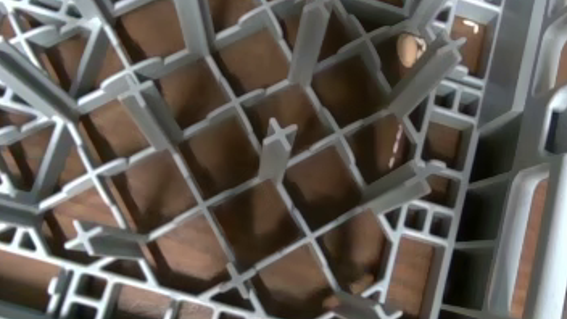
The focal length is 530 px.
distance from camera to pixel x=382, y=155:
11.1 inches
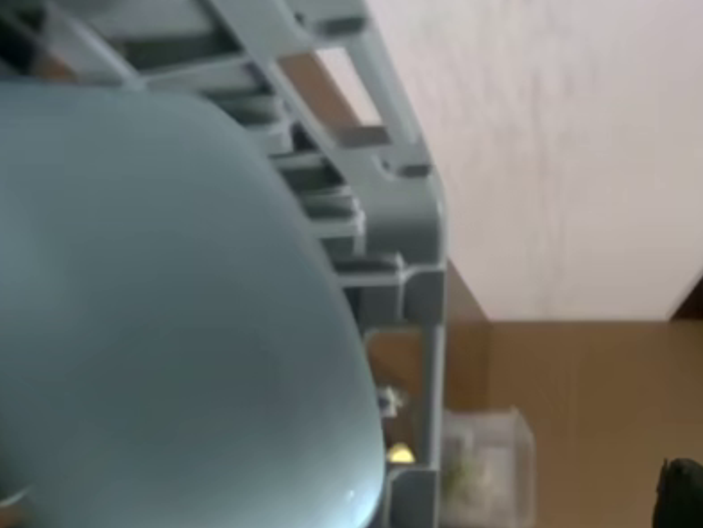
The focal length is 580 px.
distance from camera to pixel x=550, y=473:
41.7 inches
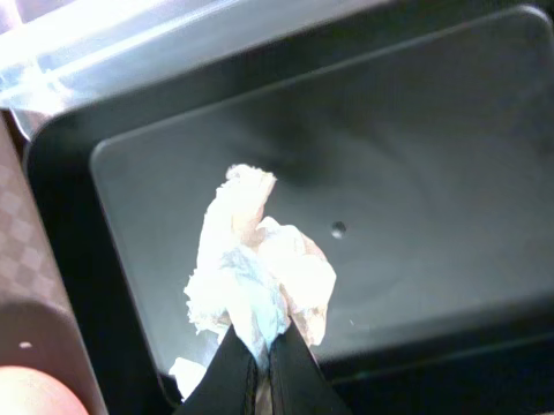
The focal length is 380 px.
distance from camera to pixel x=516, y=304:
8.0 inches
